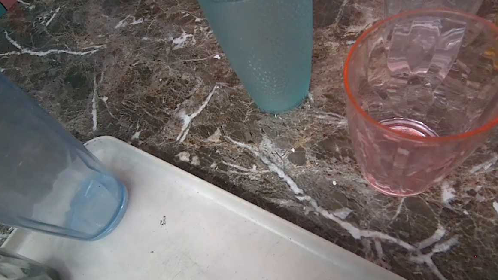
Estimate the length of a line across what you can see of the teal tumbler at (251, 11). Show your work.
Real size ~ 7.4 cm
Edge pixels: (203, 12), (312, 10)
Apparent size = sqrt((312 - 203)**2 + (12 - 10)**2) = 109 px
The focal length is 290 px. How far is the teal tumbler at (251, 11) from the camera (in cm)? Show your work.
Depth = focal length * real size / apparent size = 290 * 7.4 / 109 = 19.7 cm
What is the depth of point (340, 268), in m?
0.201
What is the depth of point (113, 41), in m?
0.391
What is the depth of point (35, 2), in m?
0.494
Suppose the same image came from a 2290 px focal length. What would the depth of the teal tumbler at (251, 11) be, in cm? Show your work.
Depth = focal length * real size / apparent size = 2290 * 7.4 / 109 = 155.5 cm
